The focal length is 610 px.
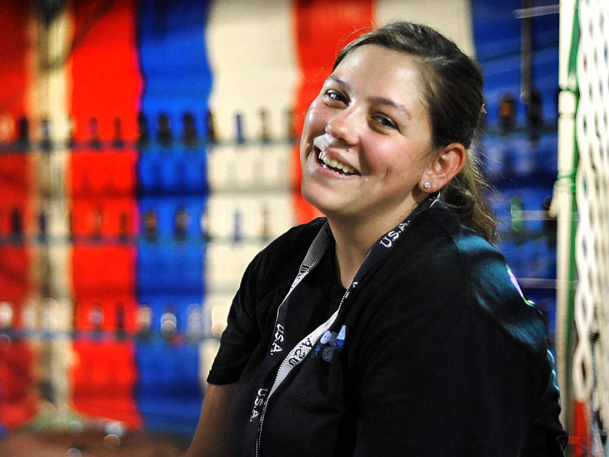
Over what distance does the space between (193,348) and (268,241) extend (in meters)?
0.81

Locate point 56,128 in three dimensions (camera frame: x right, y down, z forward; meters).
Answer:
(-1.41, -0.57, 3.42)

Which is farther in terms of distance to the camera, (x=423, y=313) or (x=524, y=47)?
(x=524, y=47)

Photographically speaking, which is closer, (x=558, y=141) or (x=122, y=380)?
(x=558, y=141)

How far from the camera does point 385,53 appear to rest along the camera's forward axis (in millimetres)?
919

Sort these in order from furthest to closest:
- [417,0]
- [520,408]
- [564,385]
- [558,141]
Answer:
[417,0] → [558,141] → [564,385] → [520,408]

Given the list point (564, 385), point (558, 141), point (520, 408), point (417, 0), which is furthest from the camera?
point (417, 0)

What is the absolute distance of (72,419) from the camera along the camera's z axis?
3342 millimetres

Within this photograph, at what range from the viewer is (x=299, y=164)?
10.5 feet

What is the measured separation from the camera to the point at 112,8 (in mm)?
3326

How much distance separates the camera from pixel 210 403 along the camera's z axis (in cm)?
112

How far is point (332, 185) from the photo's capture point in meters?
0.93

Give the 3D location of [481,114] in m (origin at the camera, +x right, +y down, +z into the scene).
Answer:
(0.30, -0.19, 1.03)

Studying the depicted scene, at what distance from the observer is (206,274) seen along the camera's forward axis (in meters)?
3.27

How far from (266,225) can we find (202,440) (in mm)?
2024

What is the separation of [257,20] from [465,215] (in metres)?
2.41

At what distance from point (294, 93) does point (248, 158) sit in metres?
0.41

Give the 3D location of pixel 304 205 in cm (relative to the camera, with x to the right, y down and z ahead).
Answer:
(0, -12, 313)

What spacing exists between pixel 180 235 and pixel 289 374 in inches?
88.0

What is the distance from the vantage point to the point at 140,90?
130 inches

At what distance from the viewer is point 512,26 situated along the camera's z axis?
111 inches

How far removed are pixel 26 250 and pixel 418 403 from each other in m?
3.19
